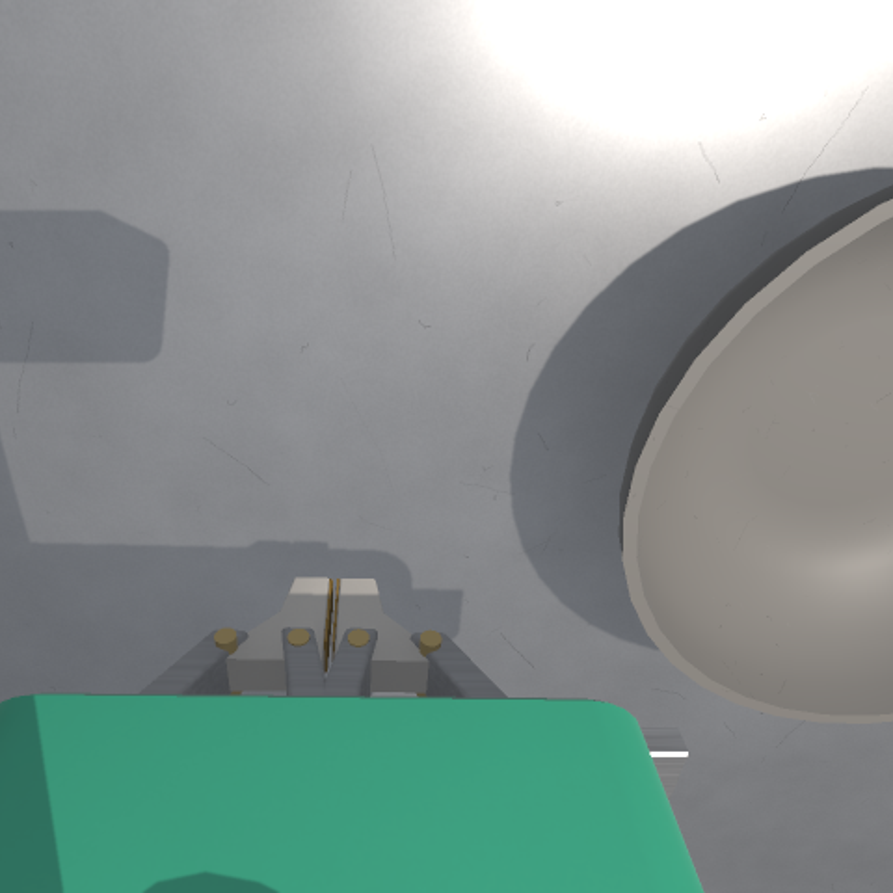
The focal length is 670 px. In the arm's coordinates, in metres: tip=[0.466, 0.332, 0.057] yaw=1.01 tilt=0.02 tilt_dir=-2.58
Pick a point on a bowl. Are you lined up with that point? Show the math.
Bowl: pixel (826, 469)
Spot straight below the gripper: (343, 518)
Error right in the picture ≈ 0.126 m
Error up in the picture ≈ 0.023 m
Picture right, in the arm's axes = (cos(yaw), sin(yaw)) = (cos(1.01), sin(1.01)) = (0.532, 0.847)
Picture up, in the arm's axes = (-sin(yaw), cos(yaw)) = (-0.847, 0.532)
Move = error right × picture right + error up × picture up = 0.126 × (0.532, 0.847) + 0.023 × (-0.847, 0.532) = (0.048, 0.119) m
New position = tip + move = (0.466, 0.332) + (0.048, 0.119) = (0.514, 0.451) m
Length of the move = √(0.048² + 0.119²) = 0.128 m
Lined up (within 0.02 m)? 0.128 ≥ 0.02, so no
